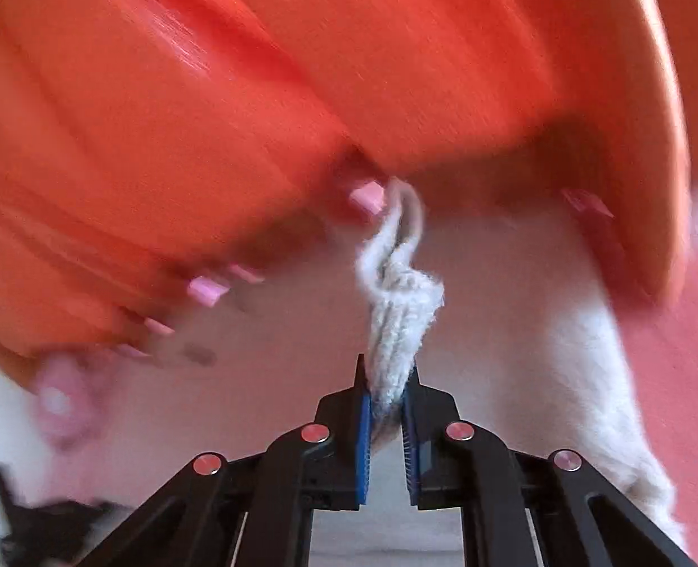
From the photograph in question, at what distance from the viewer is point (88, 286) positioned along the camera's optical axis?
1.121 feet

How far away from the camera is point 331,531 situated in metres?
0.174

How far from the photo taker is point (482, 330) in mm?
201

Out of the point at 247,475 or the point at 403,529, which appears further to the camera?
the point at 403,529

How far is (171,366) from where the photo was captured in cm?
38.0

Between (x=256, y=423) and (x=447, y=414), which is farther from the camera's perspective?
(x=256, y=423)

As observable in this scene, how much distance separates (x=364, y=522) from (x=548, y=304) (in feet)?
0.557

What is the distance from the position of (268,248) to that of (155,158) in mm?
144

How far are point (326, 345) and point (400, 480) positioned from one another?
12.6 cm

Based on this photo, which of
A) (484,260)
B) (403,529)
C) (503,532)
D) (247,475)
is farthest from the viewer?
(484,260)

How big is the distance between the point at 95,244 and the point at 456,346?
0.367m

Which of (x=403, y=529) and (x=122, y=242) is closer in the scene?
(x=403, y=529)

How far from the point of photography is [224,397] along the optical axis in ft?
0.988

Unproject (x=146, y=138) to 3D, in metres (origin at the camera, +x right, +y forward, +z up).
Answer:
(-0.162, 0.223, 0.112)

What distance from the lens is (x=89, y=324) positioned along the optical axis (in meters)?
0.367

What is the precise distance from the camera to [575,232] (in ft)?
0.641

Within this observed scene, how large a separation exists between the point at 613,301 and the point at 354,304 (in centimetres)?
19.1

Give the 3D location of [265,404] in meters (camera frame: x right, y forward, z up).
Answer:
(-0.070, 0.269, -0.099)

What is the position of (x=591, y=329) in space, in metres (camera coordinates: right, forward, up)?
(0.134, 0.159, -0.026)

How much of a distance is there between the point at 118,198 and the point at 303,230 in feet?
0.606

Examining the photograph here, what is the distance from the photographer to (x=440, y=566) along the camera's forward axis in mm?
130

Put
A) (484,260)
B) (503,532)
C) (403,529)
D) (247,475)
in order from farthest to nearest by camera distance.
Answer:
(484,260), (403,529), (247,475), (503,532)

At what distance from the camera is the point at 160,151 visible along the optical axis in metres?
0.236
